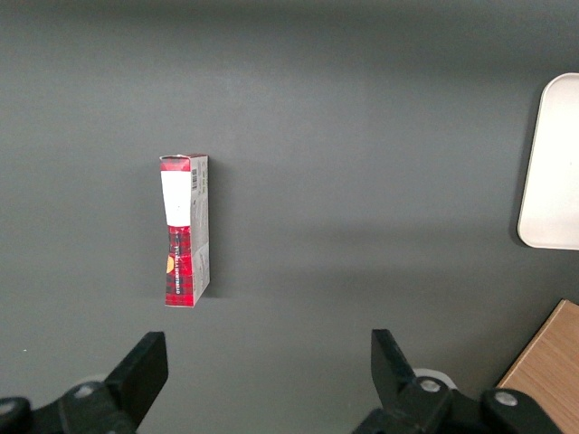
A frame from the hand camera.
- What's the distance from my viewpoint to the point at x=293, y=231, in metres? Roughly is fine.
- 0.55 metres
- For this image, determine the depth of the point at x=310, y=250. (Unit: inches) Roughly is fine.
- 22 inches
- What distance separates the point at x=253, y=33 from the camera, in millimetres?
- 488 millimetres
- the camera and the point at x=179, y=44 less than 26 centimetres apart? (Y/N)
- N
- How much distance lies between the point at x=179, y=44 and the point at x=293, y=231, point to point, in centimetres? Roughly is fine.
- 32 centimetres
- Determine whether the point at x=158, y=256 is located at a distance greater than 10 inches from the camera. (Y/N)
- Y
